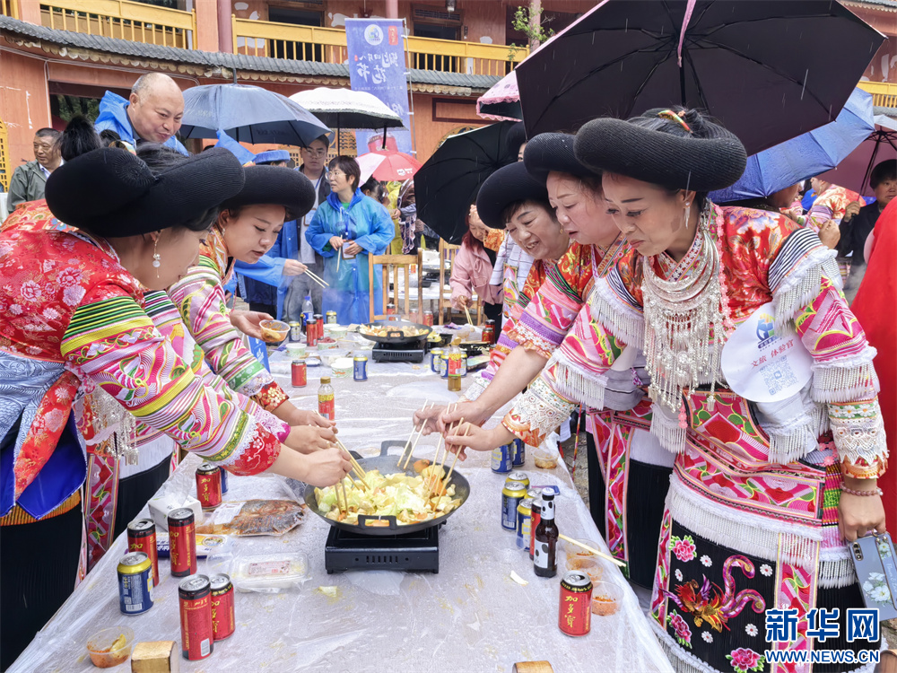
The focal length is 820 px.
am i right that the striped embroidered sleeve seen at (831, 349) is further from camera than the woman holding chopsticks seen at (217, 268)
Answer yes or no. -> No
How far back from the lens is the silver necklace seen at (683, 320)? -> 1.70 m
How far from the camera would you say the blue umbrella seen at (804, 153) is? -> 2.90 m
Which of the two, the woman wearing glasses or the point at (596, 350), is further from the camera? -> The woman wearing glasses
Would the point at (867, 552) be more than 0.9 m from the camera in this shot? Answer yes or no. -> Yes
Estimate the distance between the camera and the point at (84, 206). -> 1.48 m
Let me know the depth of the point at (761, 366). -> 1.63 m
Report the point-to-point distance between the woman holding chopsticks seen at (217, 268) and the striped embroidered sleeve seen at (831, 349). -> 1.52 m
